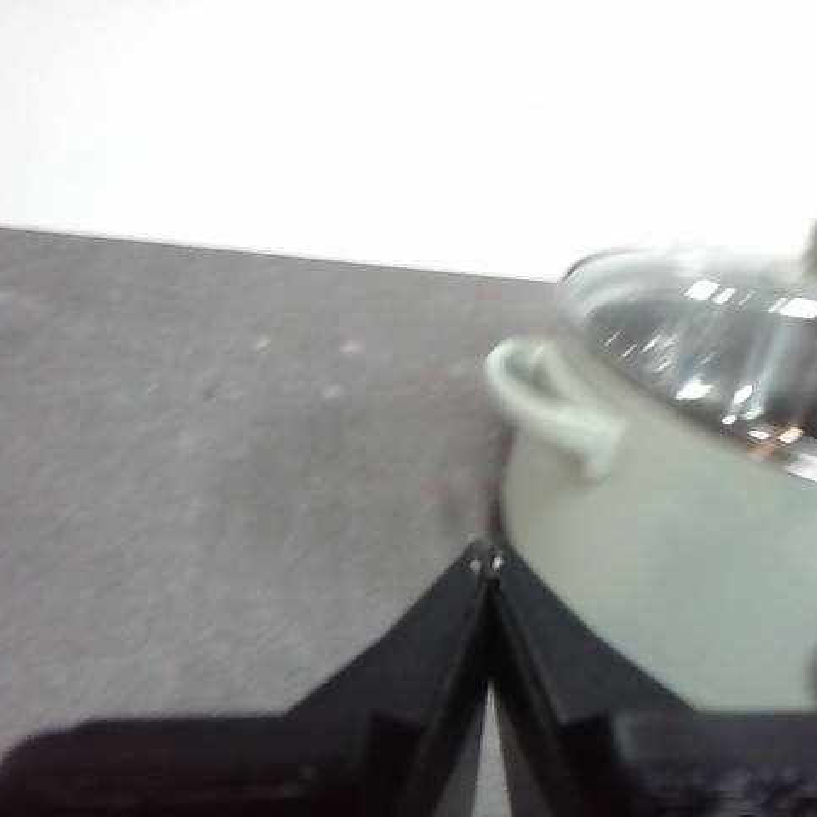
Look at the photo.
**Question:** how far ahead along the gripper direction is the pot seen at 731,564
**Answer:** 11.9 cm.

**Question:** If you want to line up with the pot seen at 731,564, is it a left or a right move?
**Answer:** Right.

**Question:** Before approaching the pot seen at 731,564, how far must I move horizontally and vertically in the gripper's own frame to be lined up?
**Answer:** 8.5 cm right / 7.3 cm down.

